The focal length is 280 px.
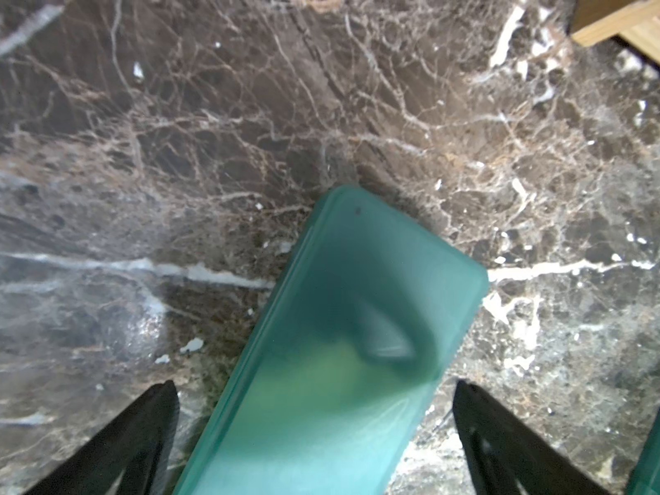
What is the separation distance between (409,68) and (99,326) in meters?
0.150

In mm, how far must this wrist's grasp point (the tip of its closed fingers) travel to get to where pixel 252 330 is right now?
37

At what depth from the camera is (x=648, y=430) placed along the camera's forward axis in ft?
0.606

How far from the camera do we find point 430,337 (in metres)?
0.102

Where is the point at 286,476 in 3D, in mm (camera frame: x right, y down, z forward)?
(-15, 73, 96)

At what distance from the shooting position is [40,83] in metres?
0.084

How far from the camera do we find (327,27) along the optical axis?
10.2 centimetres

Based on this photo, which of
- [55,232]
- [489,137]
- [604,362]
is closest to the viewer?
[55,232]

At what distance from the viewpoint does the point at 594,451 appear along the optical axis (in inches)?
6.89

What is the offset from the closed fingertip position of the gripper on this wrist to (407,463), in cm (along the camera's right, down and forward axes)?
(4.1, 5.2, 4.6)

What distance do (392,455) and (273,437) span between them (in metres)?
0.045

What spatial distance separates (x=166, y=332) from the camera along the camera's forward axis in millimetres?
104

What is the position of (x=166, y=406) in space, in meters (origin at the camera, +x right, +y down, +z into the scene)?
(-0.052, 0.047, 0.087)

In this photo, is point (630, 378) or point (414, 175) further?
point (630, 378)

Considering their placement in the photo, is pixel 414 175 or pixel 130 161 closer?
pixel 130 161

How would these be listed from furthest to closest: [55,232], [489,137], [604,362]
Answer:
[604,362]
[489,137]
[55,232]

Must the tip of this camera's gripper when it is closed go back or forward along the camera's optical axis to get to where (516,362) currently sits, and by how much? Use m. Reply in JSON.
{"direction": "forward", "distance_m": 0.053}

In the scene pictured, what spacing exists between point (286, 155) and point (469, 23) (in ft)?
0.305

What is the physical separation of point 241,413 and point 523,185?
15.0 centimetres

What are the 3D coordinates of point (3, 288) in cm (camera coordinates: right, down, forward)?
(-11.0, 1.3, 9.0)

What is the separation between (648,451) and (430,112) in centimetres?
24.7

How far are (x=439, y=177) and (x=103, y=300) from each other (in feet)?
0.458

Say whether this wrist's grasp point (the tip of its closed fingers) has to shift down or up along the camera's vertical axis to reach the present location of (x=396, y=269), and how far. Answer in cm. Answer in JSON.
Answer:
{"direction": "up", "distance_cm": 4.1}

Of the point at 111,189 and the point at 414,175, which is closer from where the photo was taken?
the point at 111,189

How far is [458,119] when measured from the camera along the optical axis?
121 mm

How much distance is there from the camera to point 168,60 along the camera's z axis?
91 millimetres

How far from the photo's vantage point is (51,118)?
86 mm
